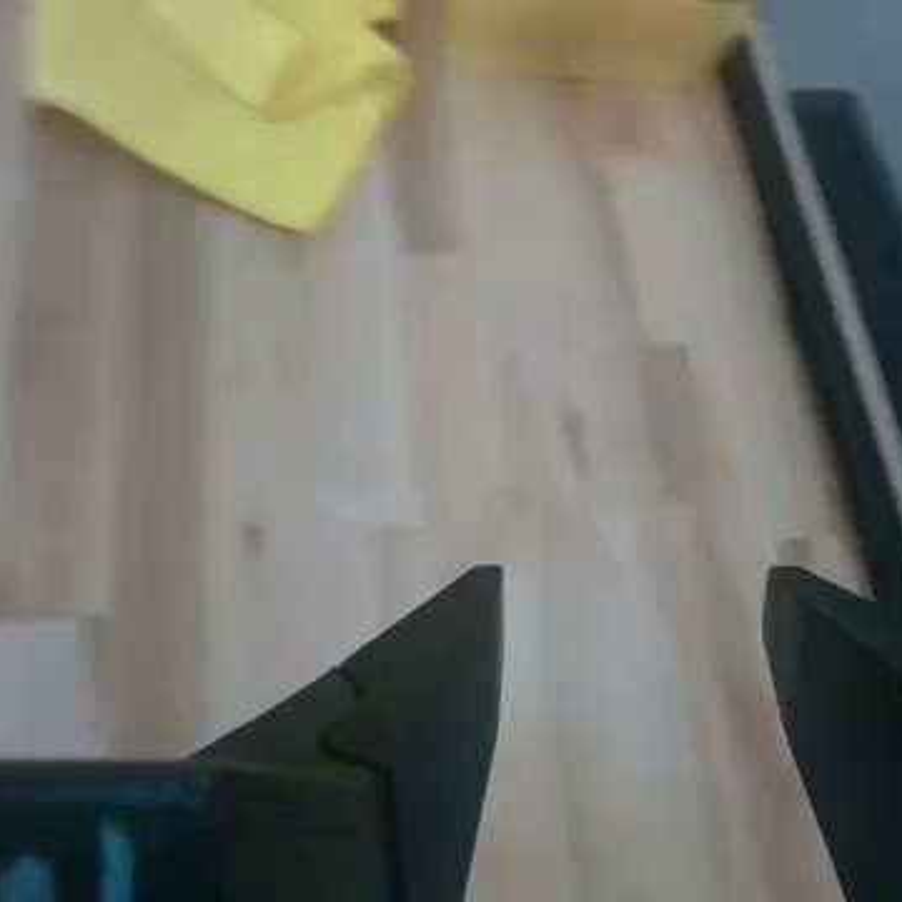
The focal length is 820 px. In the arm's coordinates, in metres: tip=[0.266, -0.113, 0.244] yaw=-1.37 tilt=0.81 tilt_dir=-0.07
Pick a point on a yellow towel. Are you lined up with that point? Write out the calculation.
Yellow towel: at (246, 88)
Where the gripper would land if lowered straight down: (412, 742)
Error right in the picture: about -0.115 m
Error up in the picture: about 0.327 m
Picture right, in the arm's axes = (cos(yaw), sin(yaw)) = (cos(-1.37), sin(-1.37)) = (0.199, -0.980)
Picture up, in the arm's axes = (-sin(yaw), cos(yaw)) = (0.980, 0.199)
Move = error right * picture right + error up * picture up = -0.115 * (0.199, -0.980) + 0.327 * (0.980, 0.199) = (0.298, 0.178) m
Target = tip + move = (0.266, -0.113) + (0.298, 0.178) = (0.564, 0.065) m
Distance to move = sqrt(0.298^2 + 0.178^2) = 0.347 m
Lined up (within 0.02 m)? 0.347 >= 0.02, so no
